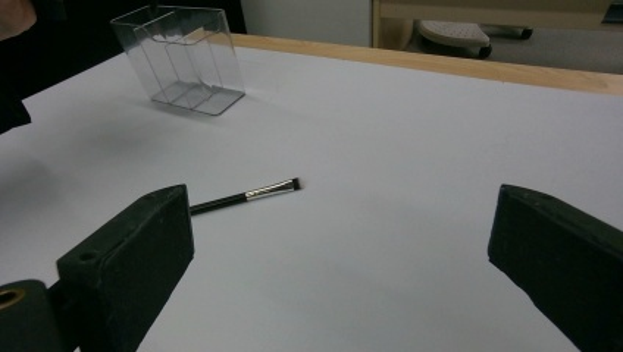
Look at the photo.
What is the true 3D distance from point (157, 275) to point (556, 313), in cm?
Straight line: 9.2cm.
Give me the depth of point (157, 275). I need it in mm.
73mm from the camera.
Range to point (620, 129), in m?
Point (620, 129) sits about 0.282m away.
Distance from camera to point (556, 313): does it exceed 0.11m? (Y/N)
N
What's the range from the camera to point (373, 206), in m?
It's about 0.250m away.
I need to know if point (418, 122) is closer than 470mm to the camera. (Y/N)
Y
